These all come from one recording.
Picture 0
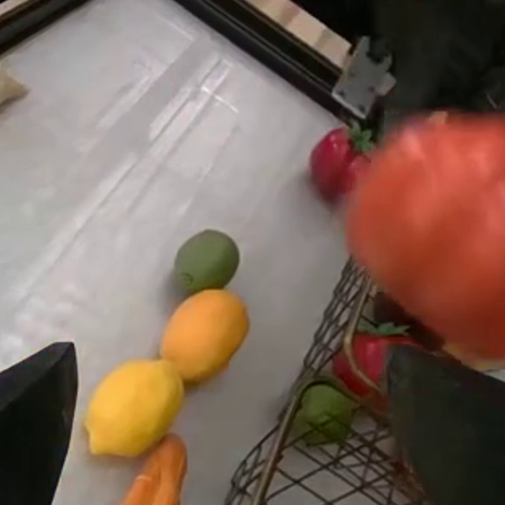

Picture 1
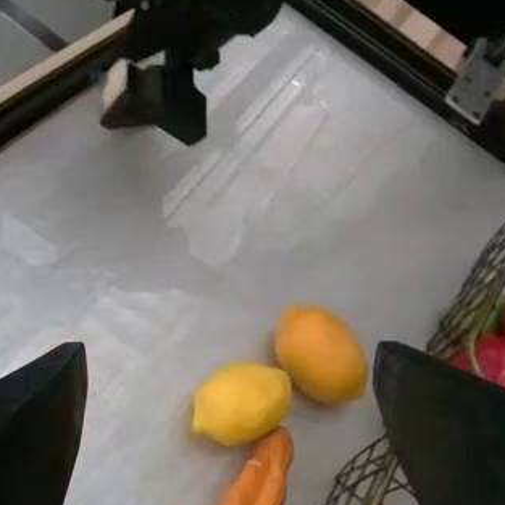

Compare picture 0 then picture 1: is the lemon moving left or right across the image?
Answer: Right
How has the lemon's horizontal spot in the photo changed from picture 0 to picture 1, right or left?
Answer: Right
